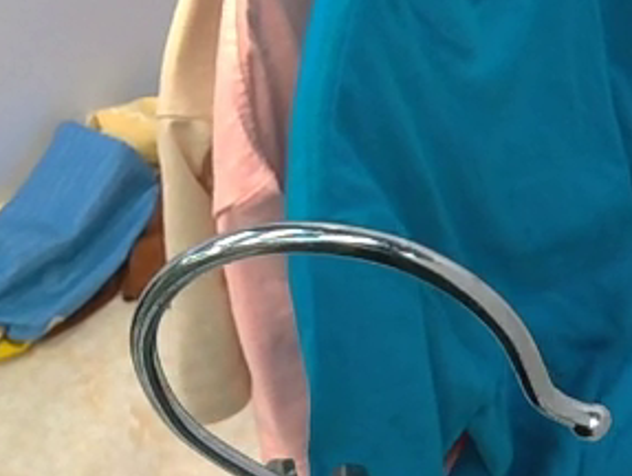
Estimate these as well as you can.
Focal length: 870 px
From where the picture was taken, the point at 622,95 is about 63 centimetres away.
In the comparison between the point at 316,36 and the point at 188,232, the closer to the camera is the point at 316,36.
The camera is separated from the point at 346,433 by 41 centimetres.
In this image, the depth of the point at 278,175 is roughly 38 centimetres.
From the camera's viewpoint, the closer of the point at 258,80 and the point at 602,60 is the point at 258,80.
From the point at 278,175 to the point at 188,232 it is 7 centimetres.
